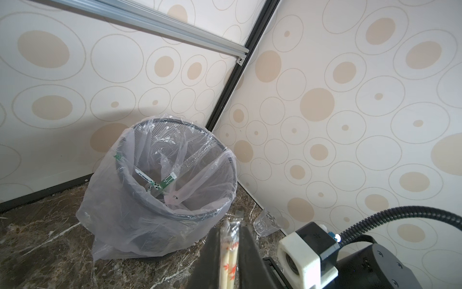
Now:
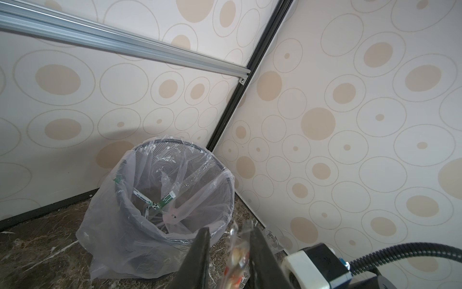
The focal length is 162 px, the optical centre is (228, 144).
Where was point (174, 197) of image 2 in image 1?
[175, 178]
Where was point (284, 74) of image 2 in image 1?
[283, 53]
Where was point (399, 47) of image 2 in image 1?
[402, 22]
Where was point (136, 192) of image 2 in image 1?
[137, 170]
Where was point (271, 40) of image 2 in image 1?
[271, 16]
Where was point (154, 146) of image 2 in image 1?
[153, 125]
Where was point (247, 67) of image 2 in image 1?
[245, 46]
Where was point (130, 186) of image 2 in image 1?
[131, 164]
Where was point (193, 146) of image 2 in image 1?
[193, 126]
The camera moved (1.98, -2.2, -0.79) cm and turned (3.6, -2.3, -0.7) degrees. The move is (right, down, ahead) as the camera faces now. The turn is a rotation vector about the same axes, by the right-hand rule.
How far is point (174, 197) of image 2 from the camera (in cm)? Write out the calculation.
Match in image 1: (175, 178)
Lens distortion: small
With the camera's turn undone = (175, 178) rotated by (-3.6, 2.3, 0.7) degrees = (181, 188)
Parallax in y = 188 − 197 = -9 px, too small to triangulate
Estimated depth ≈ 39.9 cm
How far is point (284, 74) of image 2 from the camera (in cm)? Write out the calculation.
Match in image 1: (283, 53)
Lens distortion: small, but non-square pixels can throw off triangulation
Estimated depth ≈ 59.2 cm
